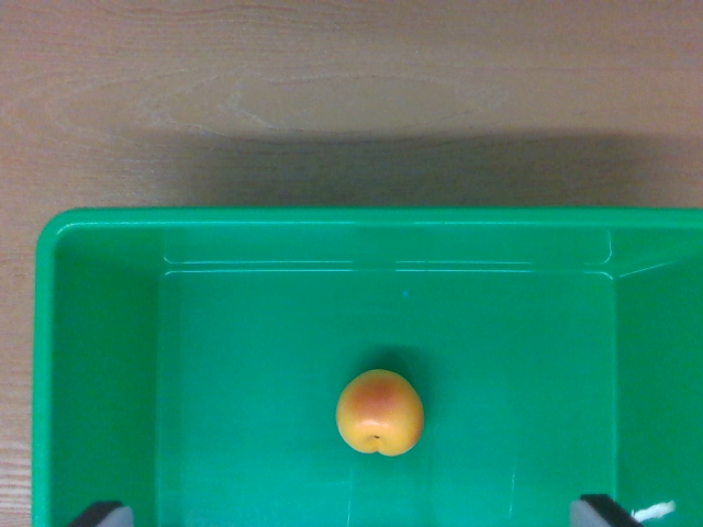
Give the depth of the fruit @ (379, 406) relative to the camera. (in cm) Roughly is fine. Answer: 45 centimetres.
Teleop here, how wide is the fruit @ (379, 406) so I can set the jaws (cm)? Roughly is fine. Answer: 6 centimetres.
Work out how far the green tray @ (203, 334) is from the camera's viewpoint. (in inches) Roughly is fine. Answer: 20 inches.
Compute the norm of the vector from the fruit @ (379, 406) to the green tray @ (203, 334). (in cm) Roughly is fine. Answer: 15 centimetres.
